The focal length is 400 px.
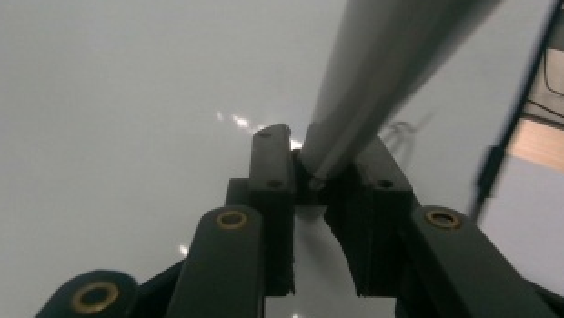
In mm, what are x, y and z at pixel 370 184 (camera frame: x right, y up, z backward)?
(17, -5, -78)

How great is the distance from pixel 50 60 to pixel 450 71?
0.17m

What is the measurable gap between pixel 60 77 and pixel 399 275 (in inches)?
6.71

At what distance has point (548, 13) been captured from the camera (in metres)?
0.11

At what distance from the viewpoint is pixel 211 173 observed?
13.8 cm

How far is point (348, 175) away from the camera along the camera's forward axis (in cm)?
8.8

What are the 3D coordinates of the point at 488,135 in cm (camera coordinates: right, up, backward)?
(5.8, 0.7, -11.0)

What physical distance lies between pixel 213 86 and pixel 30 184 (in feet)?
0.31

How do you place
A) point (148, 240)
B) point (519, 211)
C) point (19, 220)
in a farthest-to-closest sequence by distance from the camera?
point (519, 211)
point (19, 220)
point (148, 240)

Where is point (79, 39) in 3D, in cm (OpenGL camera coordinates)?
(-9.5, 5.6, -18.0)

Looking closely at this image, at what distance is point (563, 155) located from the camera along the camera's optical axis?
34.6 cm

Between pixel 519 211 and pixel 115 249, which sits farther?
pixel 519 211

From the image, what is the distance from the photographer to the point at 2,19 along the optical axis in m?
0.20

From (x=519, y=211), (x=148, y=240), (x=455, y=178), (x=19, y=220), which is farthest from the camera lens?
(x=519, y=211)

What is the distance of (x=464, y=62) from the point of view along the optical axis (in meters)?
0.12

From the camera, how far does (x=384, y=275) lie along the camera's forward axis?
78mm

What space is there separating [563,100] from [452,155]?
1.88m

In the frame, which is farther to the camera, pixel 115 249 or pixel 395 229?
pixel 115 249

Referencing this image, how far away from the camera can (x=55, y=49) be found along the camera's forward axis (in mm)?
183

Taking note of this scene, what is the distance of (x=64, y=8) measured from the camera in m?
0.19

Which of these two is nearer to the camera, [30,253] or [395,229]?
[395,229]

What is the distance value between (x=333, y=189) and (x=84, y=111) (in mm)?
123

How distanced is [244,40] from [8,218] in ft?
0.42
